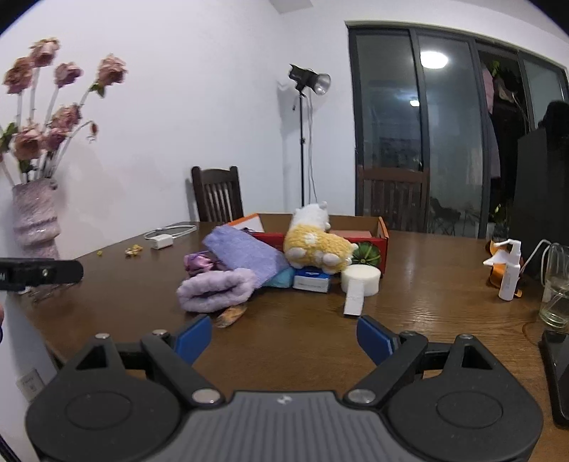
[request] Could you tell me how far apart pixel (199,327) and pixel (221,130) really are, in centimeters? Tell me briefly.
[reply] About 137.9 cm.
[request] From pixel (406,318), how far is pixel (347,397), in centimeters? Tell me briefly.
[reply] They're about 29.1 cm apart.
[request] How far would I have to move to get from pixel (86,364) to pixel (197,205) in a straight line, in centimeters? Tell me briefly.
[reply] My estimate is 110.1 cm.
